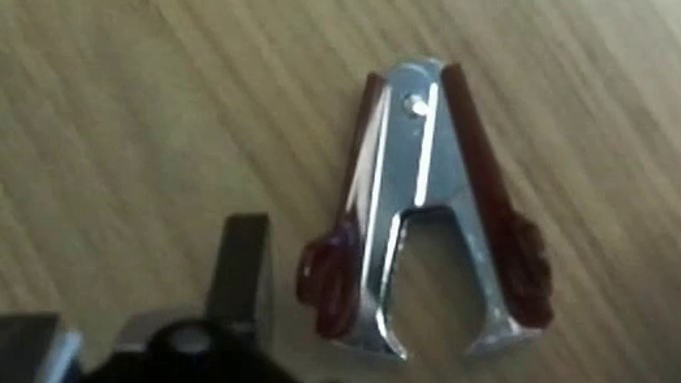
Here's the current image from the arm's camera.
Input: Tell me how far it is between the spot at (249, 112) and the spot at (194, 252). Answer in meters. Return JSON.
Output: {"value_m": 0.034}
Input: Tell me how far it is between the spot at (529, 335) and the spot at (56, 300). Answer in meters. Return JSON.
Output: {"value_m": 0.107}
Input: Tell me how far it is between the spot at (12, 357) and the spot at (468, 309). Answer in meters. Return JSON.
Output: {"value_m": 0.112}
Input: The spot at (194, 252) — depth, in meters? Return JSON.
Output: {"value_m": 0.213}
